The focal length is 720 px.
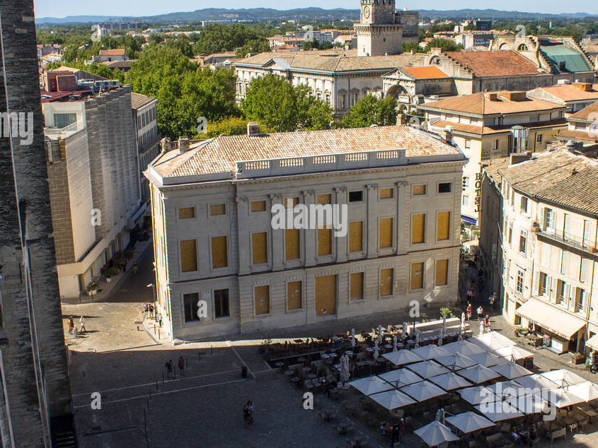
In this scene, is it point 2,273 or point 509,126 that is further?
point 509,126

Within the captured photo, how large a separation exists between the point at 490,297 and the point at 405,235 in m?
9.41

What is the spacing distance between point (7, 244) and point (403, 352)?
1008 inches

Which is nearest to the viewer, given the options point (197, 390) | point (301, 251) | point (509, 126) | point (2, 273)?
point (2, 273)

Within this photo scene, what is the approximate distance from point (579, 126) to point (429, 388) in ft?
168

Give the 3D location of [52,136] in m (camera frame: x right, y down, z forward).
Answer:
(-16.44, -5.82, 48.83)

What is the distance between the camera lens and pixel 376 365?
42.8 metres

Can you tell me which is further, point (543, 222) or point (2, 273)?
point (543, 222)

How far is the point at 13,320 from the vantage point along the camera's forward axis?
884 inches

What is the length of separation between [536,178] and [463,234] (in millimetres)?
21241

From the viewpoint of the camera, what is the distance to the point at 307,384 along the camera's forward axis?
132ft

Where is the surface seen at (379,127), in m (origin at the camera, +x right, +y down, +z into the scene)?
(6.05, -7.22, 54.48)

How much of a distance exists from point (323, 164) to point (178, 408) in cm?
1840

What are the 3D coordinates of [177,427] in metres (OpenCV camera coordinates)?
(-6.10, 10.24, 36.05)

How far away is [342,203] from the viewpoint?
159 ft

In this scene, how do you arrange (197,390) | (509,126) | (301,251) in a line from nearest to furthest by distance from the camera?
(197,390) → (301,251) → (509,126)

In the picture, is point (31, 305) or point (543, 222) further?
point (543, 222)

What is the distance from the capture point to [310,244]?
48.2 meters

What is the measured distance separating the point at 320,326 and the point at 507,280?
45.2ft

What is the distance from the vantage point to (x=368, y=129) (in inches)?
2157

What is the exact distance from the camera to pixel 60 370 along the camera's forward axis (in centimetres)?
3249

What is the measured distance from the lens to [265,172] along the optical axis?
151 ft

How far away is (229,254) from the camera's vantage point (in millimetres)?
46526
